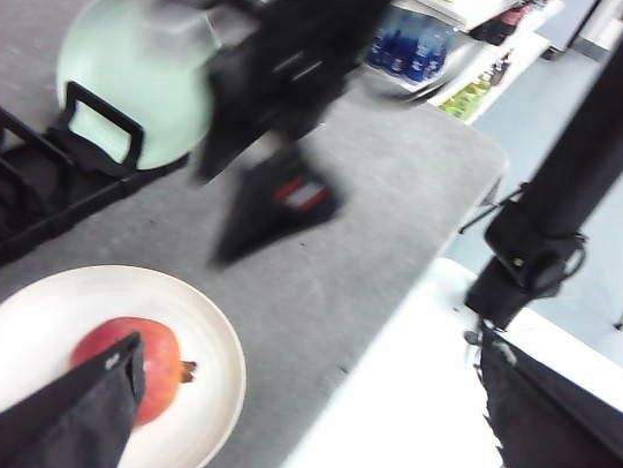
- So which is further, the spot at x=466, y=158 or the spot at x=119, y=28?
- Between the spot at x=119, y=28 and the spot at x=466, y=158, the one that lies farther from the camera is the spot at x=466, y=158.
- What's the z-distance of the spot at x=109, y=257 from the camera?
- From where the picture was taken, the spot at x=109, y=257 is about 0.511 m away.
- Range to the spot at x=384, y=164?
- In this image, the depth of the spot at x=384, y=164 is roughly 0.785 m.
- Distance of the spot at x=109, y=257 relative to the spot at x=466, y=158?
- The spot at x=466, y=158 and the spot at x=109, y=257 sit about 0.607 m from each other.
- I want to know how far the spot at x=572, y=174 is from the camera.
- Judging by eye, the spot at x=572, y=174 is 0.465 m from the camera.
